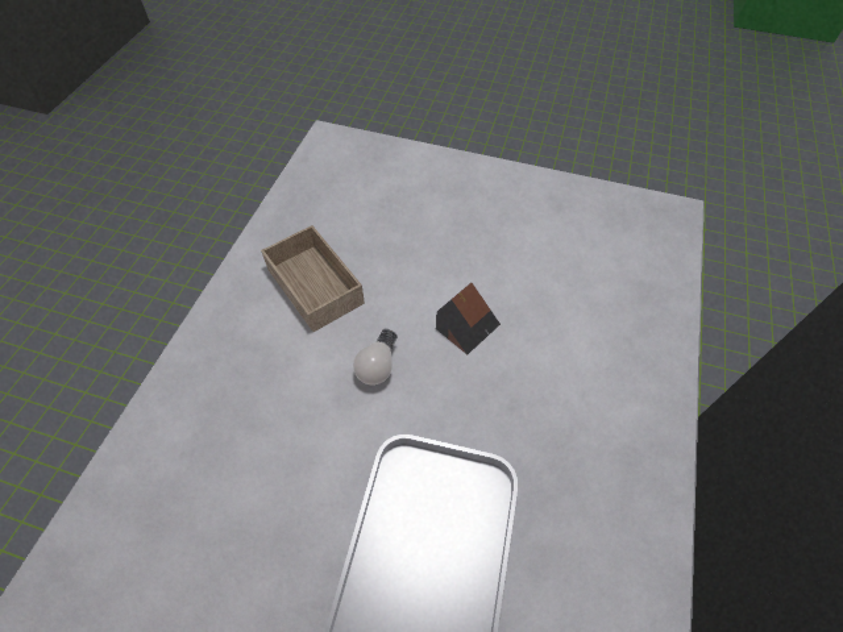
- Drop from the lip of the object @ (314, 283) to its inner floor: 0.030 metres
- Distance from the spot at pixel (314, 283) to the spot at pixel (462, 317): 0.165 metres
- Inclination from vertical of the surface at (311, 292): 90 deg
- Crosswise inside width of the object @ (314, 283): 0.056 metres
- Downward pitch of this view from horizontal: 56 deg
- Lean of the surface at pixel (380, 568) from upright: 90 deg
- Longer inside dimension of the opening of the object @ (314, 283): 0.095 metres
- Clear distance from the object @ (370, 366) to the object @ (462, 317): 0.042 metres
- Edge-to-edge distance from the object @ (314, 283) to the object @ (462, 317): 0.080 metres
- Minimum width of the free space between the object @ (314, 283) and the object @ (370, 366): 0.049 metres
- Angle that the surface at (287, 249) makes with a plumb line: 0 deg
